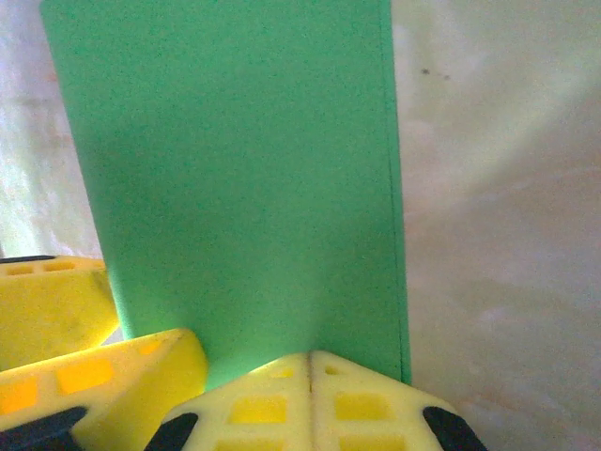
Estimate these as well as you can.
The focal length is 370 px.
> In terms of depth, which comes first from the camera: the point at (x=299, y=418) or the point at (x=161, y=244)? Reply in plain English.
The point at (x=299, y=418), it seems.
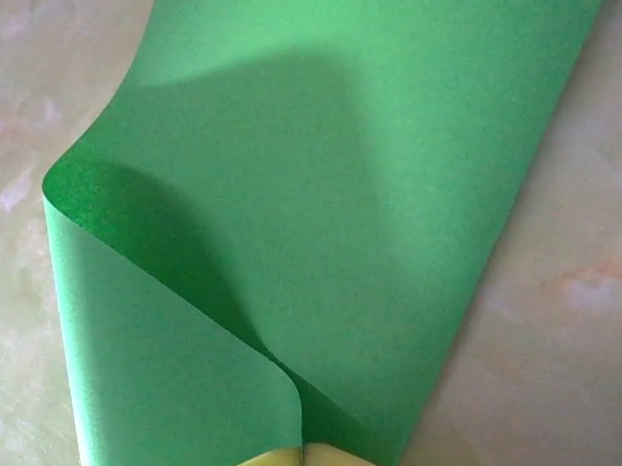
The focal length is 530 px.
> In terms of depth, which comes first from the camera: the point at (x=31, y=264) or the point at (x=411, y=103)? Reply in plain English.
The point at (x=411, y=103), it seems.
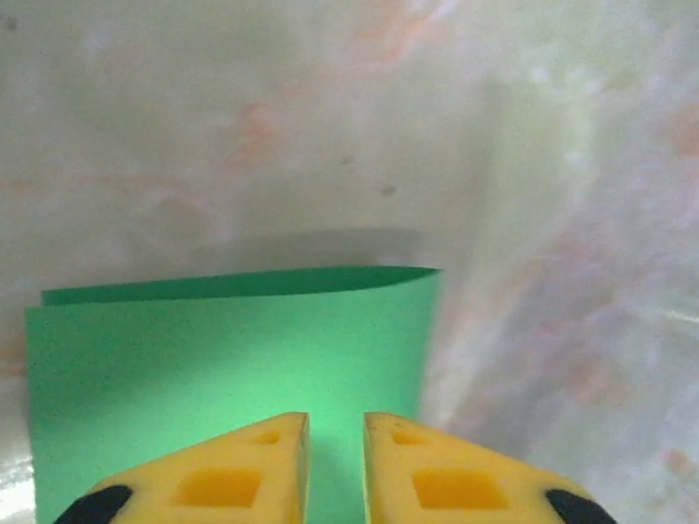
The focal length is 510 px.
> In terms of depth, which comes first from the camera: the point at (x=301, y=343) or the point at (x=468, y=319)? Reply in plain English.
The point at (x=301, y=343), it seems.
